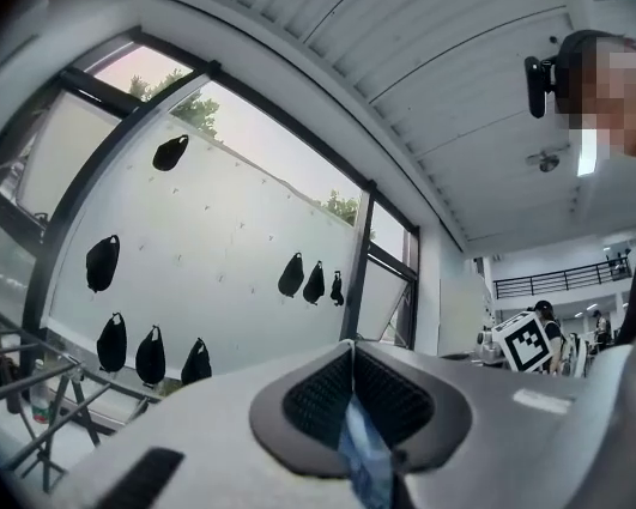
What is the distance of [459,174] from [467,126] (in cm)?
59.0

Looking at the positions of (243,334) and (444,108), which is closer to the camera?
(243,334)

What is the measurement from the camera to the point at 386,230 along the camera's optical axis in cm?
186.5

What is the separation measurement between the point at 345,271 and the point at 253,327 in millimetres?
754

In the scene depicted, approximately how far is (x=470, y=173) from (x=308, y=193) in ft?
5.798

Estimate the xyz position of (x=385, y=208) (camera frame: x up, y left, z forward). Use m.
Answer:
(0.505, -0.724, 1.857)

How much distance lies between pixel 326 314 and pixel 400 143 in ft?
5.360

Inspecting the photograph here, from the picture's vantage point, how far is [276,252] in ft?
3.548

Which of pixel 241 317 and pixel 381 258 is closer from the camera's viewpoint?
pixel 241 317

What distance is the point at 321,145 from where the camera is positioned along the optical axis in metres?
1.419

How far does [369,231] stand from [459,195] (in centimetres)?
146.0

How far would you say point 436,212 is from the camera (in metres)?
1.943

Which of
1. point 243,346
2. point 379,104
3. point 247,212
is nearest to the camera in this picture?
point 243,346

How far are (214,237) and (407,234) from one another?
6.894 ft

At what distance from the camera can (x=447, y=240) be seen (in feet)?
6.891

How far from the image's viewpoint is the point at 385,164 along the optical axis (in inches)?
57.11

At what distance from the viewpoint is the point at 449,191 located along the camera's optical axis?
5.854 ft

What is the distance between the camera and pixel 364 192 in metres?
1.648

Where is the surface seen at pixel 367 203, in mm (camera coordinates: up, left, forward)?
(468, -434, 1554)

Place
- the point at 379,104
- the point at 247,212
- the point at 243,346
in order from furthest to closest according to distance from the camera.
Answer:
the point at 379,104 > the point at 247,212 > the point at 243,346

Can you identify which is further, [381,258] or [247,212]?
[381,258]

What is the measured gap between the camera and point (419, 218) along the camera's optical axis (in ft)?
6.486

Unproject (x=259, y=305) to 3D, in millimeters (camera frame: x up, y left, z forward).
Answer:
(-279, 324, 966)
